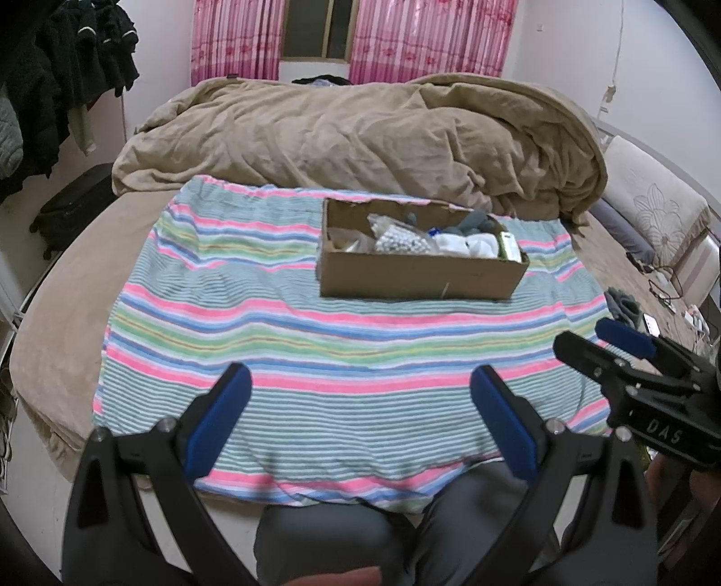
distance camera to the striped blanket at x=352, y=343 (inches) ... 10.4
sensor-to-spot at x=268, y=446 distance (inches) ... 7.1
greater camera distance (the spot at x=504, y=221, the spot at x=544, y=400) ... spot at x=504, y=221
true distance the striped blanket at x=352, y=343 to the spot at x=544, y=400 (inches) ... 9.0
